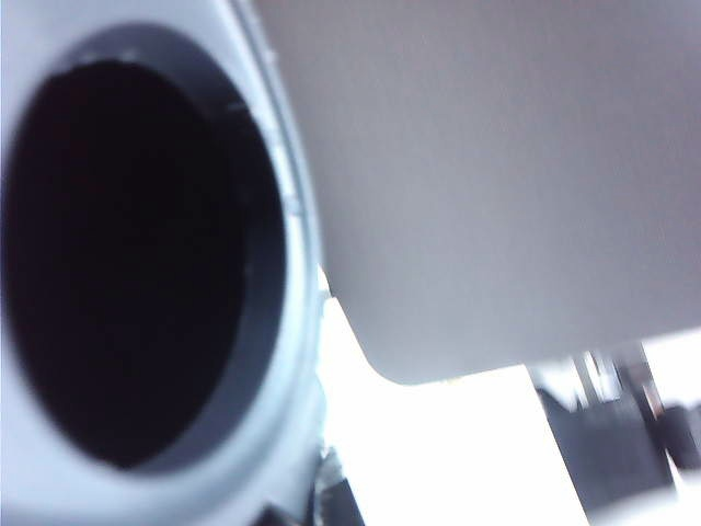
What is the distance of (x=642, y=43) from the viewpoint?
10.69 inches

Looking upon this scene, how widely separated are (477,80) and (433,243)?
10.9cm

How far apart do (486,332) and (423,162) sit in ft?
0.422

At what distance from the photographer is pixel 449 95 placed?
1.026ft

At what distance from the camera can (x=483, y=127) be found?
31.2 centimetres

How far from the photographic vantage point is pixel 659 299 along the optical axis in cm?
31.2

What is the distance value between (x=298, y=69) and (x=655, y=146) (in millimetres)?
227

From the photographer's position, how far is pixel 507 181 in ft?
1.042

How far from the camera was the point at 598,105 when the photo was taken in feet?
0.945

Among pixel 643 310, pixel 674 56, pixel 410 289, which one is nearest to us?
pixel 674 56

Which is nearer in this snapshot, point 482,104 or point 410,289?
point 482,104

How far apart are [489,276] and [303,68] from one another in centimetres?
19.0

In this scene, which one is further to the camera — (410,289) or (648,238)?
(410,289)

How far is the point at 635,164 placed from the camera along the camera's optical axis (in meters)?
0.291

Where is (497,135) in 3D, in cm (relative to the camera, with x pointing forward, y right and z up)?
(31.1, 8.8, 7.8)

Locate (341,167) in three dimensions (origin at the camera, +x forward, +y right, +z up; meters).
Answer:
(0.352, -0.011, 0.067)

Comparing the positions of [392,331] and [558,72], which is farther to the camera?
[392,331]

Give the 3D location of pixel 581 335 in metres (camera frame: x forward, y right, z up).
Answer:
(0.336, 0.150, -0.050)

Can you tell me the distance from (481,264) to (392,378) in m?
0.121

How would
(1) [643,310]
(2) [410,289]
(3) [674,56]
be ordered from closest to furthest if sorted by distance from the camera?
1. (3) [674,56]
2. (1) [643,310]
3. (2) [410,289]

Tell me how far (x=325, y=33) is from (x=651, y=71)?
0.639 feet

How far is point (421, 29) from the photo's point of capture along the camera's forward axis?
0.307 m

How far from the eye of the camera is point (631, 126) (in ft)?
0.937
